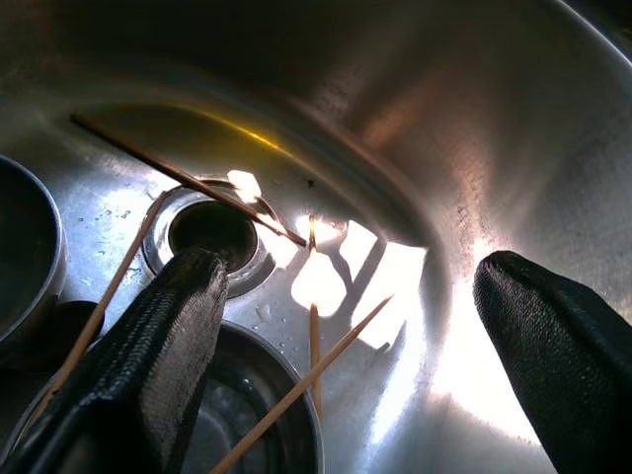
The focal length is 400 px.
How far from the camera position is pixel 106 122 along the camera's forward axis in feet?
1.149

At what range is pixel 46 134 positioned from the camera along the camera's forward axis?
329 mm

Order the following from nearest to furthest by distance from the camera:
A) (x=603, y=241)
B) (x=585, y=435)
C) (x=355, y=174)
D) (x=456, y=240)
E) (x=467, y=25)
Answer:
(x=585, y=435)
(x=603, y=241)
(x=467, y=25)
(x=456, y=240)
(x=355, y=174)

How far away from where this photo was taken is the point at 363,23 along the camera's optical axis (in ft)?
0.982

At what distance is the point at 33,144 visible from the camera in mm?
322

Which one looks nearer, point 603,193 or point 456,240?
point 603,193

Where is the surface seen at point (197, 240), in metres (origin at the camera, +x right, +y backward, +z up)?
(-0.100, -0.334, -0.007)

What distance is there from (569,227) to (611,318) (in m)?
0.195

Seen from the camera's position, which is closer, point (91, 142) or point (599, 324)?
point (599, 324)

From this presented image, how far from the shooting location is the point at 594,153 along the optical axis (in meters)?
0.224

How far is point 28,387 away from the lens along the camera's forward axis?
24.1cm

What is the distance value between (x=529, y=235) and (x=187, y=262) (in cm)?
24.5

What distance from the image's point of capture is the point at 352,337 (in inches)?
12.19

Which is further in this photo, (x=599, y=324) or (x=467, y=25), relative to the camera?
(x=467, y=25)

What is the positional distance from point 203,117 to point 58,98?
0.119 meters

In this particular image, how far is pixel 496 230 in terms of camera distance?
0.295m

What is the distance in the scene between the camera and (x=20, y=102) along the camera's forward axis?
12.64 inches

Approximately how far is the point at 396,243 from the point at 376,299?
0.055 m

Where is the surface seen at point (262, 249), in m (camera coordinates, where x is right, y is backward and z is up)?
(-0.048, -0.341, -0.015)

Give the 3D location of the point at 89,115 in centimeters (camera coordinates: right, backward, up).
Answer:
(-19.9, -34.7, 10.1)

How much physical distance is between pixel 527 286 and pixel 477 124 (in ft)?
0.775

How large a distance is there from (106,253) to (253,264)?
0.112 m

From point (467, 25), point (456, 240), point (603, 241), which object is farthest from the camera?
point (456, 240)
